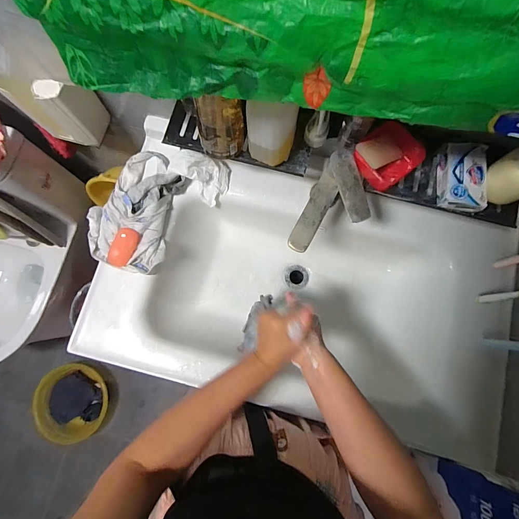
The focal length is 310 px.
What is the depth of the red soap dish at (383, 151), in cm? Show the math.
Endpoints: (361, 177), (412, 135)
Physical size: about 10.4 cm
Apparent size = sqrt((412 - 361)^2 + (177 - 135)^2) = 66 px
Depth = focal length * physical size / apparent size = 310 * 10.4 / 66 = 48.8 cm
